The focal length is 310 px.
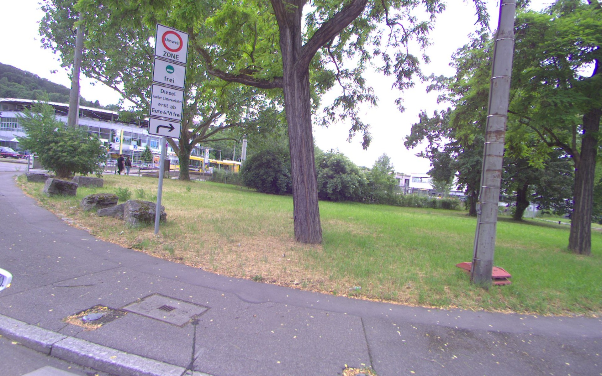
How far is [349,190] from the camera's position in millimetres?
22995

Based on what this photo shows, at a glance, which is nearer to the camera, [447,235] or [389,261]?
[389,261]

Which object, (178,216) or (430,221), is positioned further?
(430,221)

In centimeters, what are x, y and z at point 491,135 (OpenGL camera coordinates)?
(294, 91, -482)

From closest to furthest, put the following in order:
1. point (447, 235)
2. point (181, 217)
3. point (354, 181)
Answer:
point (181, 217) < point (447, 235) < point (354, 181)

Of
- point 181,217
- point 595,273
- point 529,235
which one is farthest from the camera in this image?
point 529,235

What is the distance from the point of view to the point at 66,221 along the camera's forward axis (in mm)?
6832

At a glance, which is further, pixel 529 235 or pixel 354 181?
pixel 354 181

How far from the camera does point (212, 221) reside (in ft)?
27.0

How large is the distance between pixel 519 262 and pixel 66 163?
1790 cm

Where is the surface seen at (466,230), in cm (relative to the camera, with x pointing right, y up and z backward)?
(658, -130, -1238)

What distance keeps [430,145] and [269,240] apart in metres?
24.0

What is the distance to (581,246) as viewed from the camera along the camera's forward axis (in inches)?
370

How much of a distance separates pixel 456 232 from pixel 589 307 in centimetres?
713

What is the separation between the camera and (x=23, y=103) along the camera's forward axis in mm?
74389

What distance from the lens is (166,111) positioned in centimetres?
606

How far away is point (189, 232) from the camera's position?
661 centimetres

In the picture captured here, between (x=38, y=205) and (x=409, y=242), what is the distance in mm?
9773

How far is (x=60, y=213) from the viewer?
7613 millimetres

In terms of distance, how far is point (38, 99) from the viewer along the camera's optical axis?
217ft

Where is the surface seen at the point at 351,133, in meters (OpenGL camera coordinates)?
(1.73, 2.13, -10.89)

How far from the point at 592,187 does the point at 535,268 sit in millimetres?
5093

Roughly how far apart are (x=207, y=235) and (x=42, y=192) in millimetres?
7196
